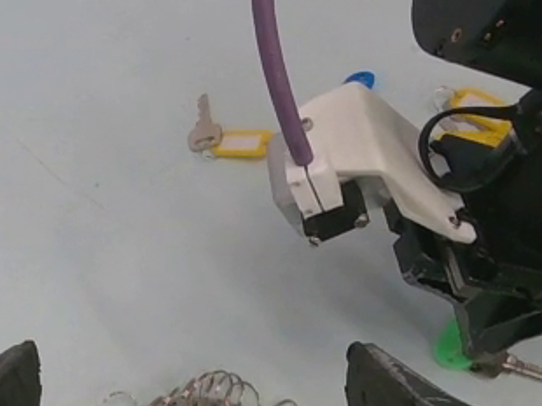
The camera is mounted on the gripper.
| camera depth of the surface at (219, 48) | 54.9cm |
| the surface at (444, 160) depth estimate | 30.0cm |
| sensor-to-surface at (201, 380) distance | 38.9cm |
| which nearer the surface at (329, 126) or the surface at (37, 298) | the surface at (329, 126) |
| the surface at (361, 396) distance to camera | 14.0cm |
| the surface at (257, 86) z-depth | 51.9cm |
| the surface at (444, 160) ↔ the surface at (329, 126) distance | 6.1cm |
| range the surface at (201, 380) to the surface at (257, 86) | 23.1cm |
